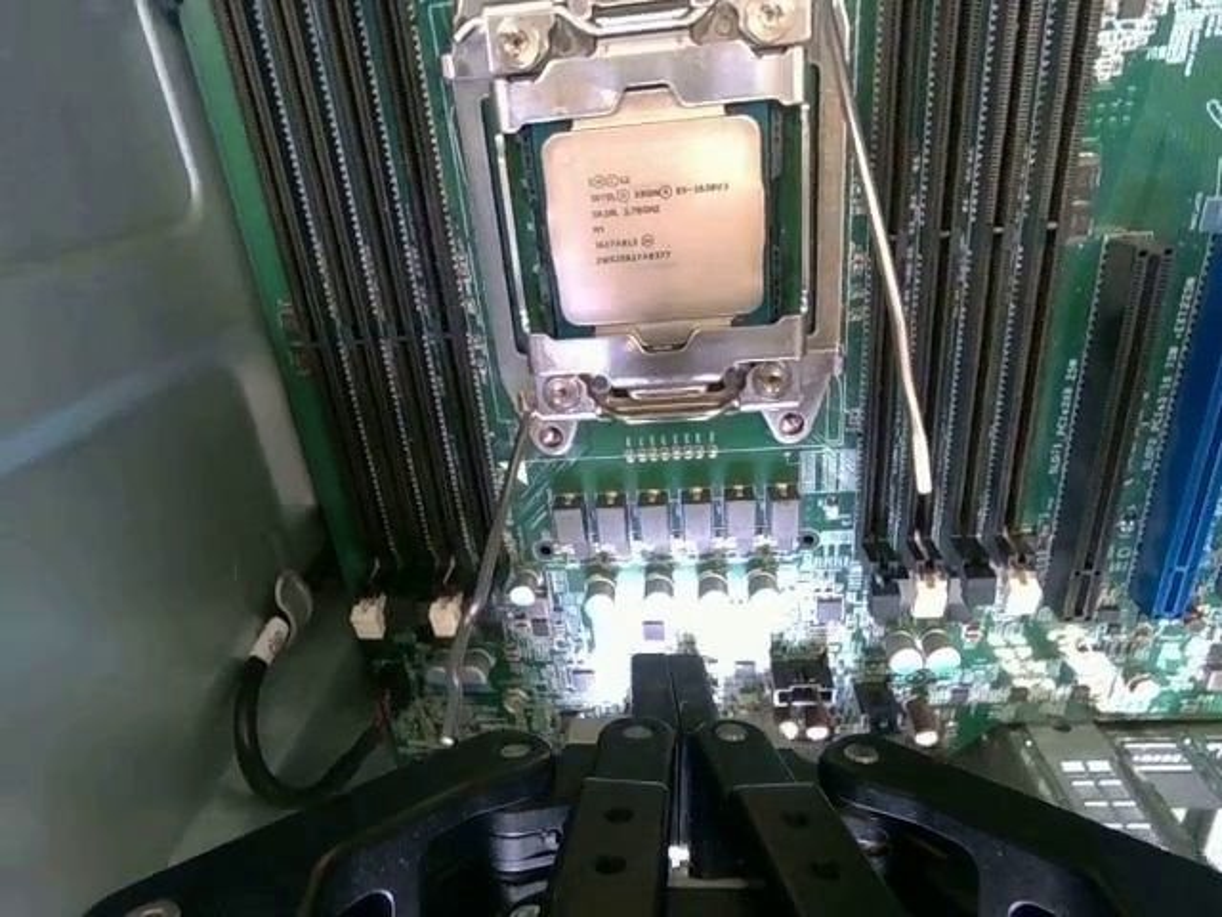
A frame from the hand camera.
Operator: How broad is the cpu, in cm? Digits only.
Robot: 4.3
